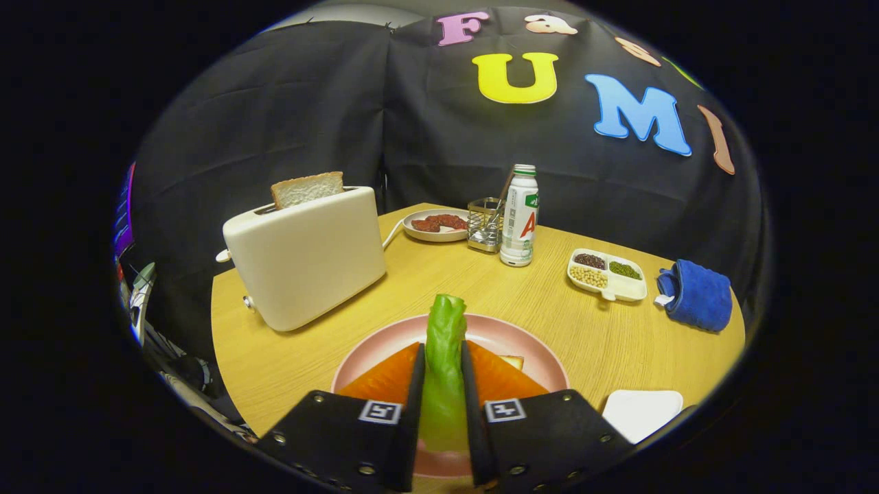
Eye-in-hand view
lens-to-toaster distance - 229 millimeters.
the bottle width, estimated - 58 millimeters.
farther object (the bottle | the pink plate) - The bottle.
